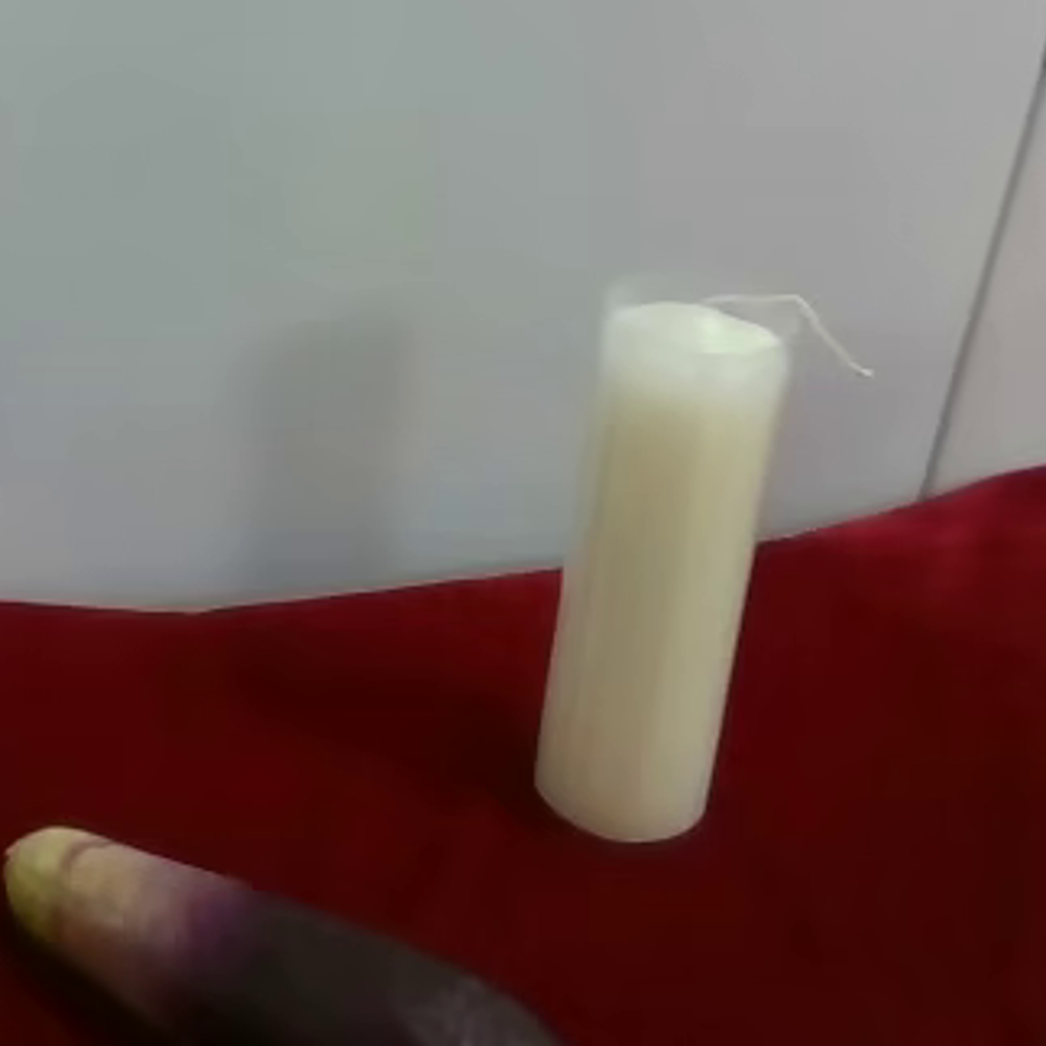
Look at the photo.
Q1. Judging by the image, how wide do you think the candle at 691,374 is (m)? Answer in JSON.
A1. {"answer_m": 0.05}

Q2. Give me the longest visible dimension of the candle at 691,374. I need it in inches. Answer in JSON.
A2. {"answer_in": 6}

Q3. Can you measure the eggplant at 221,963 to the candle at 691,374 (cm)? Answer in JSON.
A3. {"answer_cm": 18}

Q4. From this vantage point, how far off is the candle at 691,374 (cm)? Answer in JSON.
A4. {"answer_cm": 49}

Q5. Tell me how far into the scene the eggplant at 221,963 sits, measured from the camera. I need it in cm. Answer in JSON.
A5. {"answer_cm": 45}

